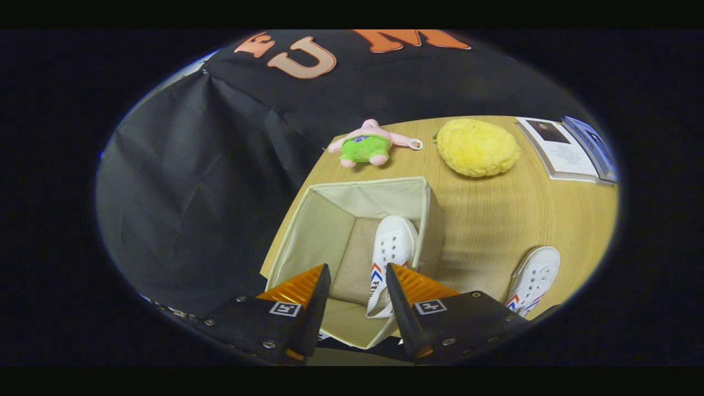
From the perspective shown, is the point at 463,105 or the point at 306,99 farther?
the point at 306,99

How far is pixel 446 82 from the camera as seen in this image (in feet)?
1.336

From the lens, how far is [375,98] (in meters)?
0.595

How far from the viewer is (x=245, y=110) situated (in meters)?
0.714

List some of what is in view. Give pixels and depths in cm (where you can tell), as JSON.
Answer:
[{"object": "open booklet", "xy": [572, 148]}, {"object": "table", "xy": [495, 214], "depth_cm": 25.3}, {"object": "round yellow plush", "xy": [477, 147], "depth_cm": 24.1}, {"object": "cream fabric storage box", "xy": [324, 220], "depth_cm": 32.2}]

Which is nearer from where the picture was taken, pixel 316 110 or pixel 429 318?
pixel 429 318

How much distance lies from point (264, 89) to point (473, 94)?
91.9cm

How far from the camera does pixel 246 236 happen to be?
0.895 meters

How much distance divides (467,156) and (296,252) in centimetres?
34.5

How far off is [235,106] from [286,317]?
3.618 feet

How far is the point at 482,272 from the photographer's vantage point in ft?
0.716

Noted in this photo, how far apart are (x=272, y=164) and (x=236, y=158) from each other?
0.250 m

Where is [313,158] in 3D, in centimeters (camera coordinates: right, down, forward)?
(-29.0, -35.6, 114.0)

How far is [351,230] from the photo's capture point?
0.386 meters

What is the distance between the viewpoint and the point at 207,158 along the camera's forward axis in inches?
25.65

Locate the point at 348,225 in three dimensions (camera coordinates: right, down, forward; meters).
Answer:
(-0.017, 0.049, 0.376)

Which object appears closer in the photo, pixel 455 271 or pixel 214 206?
pixel 455 271

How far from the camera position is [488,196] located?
0.907 ft
